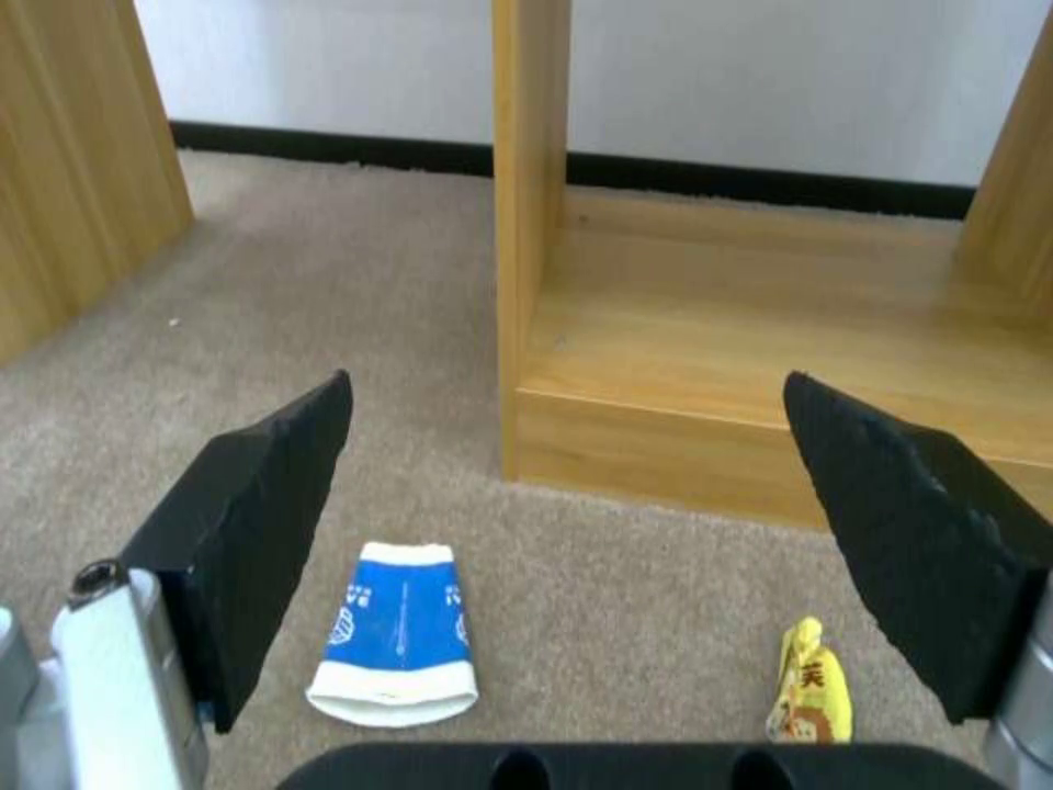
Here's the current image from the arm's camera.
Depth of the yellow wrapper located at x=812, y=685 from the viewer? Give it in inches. 15.6 in.
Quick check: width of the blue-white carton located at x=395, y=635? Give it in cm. 10.9 cm.
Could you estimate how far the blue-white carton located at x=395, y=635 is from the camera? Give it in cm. 42.1 cm.
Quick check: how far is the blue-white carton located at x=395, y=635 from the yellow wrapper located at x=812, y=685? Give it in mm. 322 mm.
